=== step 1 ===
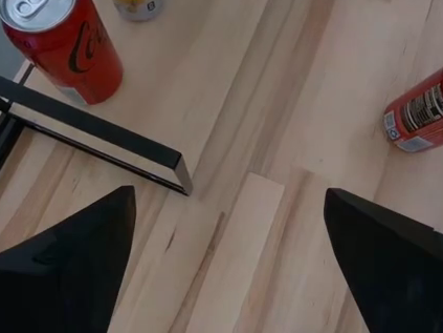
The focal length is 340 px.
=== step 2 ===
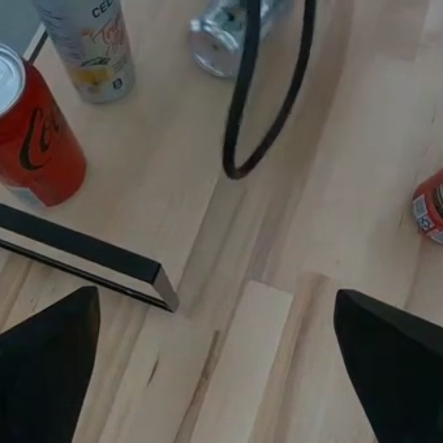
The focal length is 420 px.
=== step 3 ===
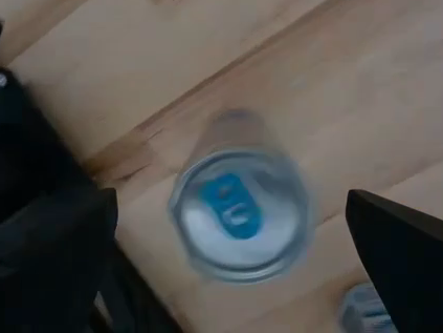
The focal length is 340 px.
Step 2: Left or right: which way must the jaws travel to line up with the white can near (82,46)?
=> left
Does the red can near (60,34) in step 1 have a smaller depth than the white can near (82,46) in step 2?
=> yes
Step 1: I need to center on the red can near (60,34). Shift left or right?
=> left
